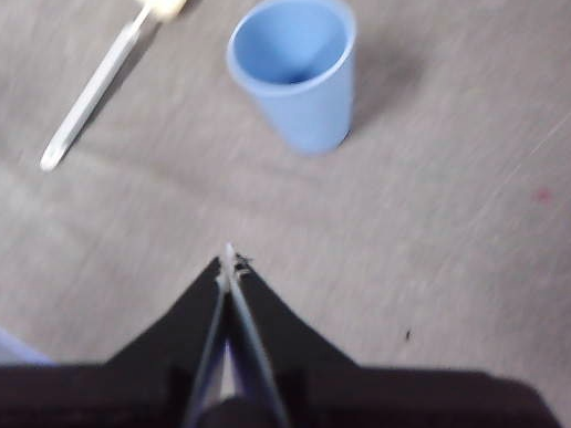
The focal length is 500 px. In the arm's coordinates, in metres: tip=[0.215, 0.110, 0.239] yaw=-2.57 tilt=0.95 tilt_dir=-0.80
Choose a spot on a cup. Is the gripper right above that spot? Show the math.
Cup: pixel (298, 70)
Going straight down, the gripper lands at: (321, 395)
Offset right in the picture ≈ 0.008 m, after correcting for the viewing angle (in raw pixels, the point is left of the landing spot)
Offset up in the picture ≈ 0.235 m
Picture right, in the arm's axes = (cos(yaw), sin(yaw)) = (cos(-2.57), sin(-2.57)) = (-0.841, -0.541)
Picture up, in the arm's axes = (-sin(yaw), cos(yaw)) = (0.541, -0.841)
Move = offset right * picture right + offset up * picture up = 0.008 * (-0.841, -0.541) + 0.235 * (0.541, -0.841) = (0.120, -0.202) m
New position = tip + move = (0.215, 0.110) + (0.120, -0.202) = (0.335, -0.092) m
Length of the move = sqrt(0.120^2 + (-0.202)^2) = 0.235 m
Lined up (within 0.02 m)? 0.235 >= 0.02, so no
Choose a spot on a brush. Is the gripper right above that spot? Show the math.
Brush: pixel (122, 42)
Going straight down, the gripper lands at: (321, 395)
Offset right in the picture ≈ -0.169 m
Offset up in the picture ≈ 0.332 m
Picture right, in the arm's axes = (cos(yaw), sin(yaw)) = (cos(-2.57), sin(-2.57)) = (-0.841, -0.541)
Picture up, in the arm's axes = (-sin(yaw), cos(yaw)) = (0.541, -0.841)
Move = offset right * picture right + offset up * picture up = -0.169 * (-0.841, -0.541) + 0.332 * (0.541, -0.841) = (0.322, -0.188) m
New position = tip + move = (0.215, 0.110) + (0.322, -0.188) = (0.537, -0.078) m
Length of the move = sqrt(0.322^2 + (-0.188)^2) = 0.373 m
Lined up (within 0.02 m)? 0.373 >= 0.02, so no
